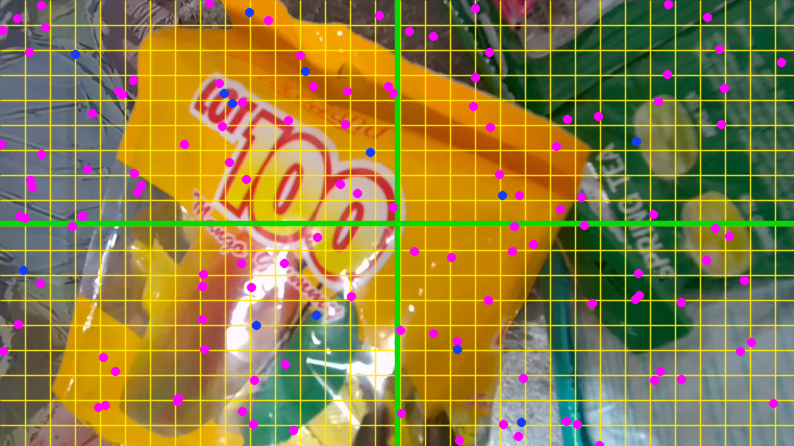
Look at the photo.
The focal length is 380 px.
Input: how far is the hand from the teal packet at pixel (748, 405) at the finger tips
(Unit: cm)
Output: 8.1
